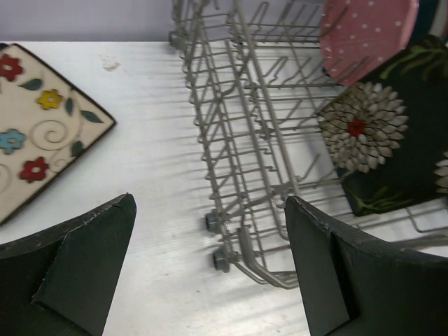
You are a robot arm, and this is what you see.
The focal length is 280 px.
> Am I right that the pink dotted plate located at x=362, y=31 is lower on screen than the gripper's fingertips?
No.
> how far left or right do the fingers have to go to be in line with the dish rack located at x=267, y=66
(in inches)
3.8in to the right or so.
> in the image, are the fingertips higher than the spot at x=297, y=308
Yes.
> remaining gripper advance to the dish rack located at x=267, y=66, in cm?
I'd say 40.8cm.
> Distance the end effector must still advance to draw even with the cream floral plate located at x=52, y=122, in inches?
Roughly 8.7in.
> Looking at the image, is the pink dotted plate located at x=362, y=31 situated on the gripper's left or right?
From what I can see, right.
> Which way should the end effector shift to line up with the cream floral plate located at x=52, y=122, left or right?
Left!
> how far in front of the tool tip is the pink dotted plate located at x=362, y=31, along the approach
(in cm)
The pink dotted plate located at x=362, y=31: 37.2cm.
